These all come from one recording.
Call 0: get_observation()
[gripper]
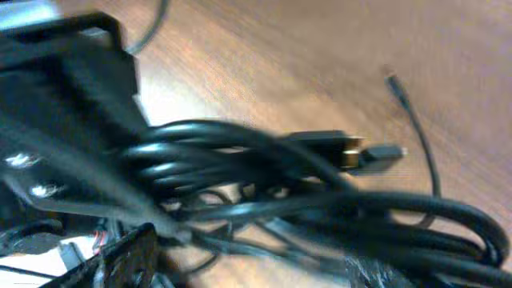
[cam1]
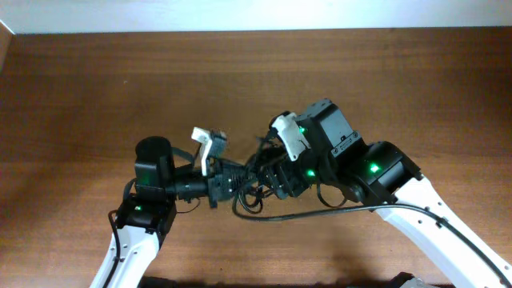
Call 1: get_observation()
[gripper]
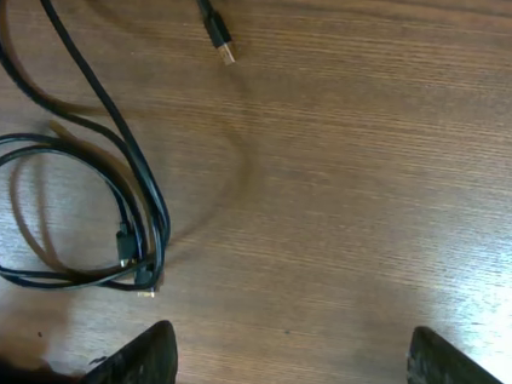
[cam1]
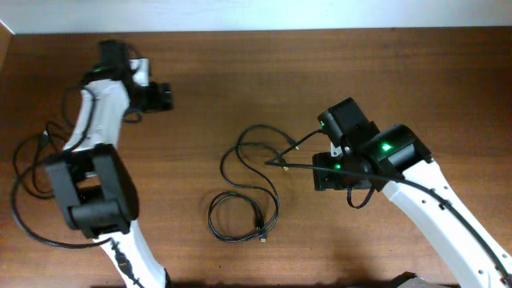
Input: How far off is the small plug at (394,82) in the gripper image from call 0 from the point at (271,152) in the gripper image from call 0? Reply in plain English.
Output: roughly 279 millimeters
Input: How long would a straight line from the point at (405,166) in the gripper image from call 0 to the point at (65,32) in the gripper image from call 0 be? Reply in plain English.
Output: Approximately 322 millimeters.
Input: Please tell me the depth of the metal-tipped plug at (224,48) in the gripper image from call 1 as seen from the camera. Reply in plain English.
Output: 264 millimeters from the camera.
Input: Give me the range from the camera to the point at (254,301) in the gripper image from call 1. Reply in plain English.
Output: Roughly 309 millimeters from the viewpoint.
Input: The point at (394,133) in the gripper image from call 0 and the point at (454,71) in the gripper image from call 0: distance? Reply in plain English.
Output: Close to 94 millimeters.
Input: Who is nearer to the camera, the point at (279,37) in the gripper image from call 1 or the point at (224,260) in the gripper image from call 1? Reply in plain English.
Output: the point at (279,37) in the gripper image from call 1
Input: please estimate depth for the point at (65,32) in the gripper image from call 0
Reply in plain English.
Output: The depth is 118 millimeters.
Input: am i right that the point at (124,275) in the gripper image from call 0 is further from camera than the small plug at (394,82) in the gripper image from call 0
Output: no
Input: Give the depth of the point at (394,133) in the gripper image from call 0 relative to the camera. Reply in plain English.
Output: Approximately 302 millimeters.
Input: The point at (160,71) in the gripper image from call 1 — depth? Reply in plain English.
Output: 283 millimeters or so.
